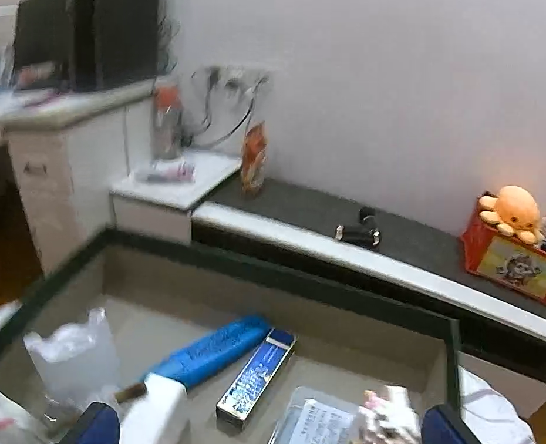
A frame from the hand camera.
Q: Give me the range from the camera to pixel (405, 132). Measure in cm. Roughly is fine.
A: roughly 106 centimeters
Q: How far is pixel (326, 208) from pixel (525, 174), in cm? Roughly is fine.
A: roughly 67 centimeters
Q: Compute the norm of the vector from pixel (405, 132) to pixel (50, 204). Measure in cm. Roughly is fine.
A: roughly 111 centimeters
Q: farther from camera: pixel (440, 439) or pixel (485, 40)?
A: pixel (485, 40)
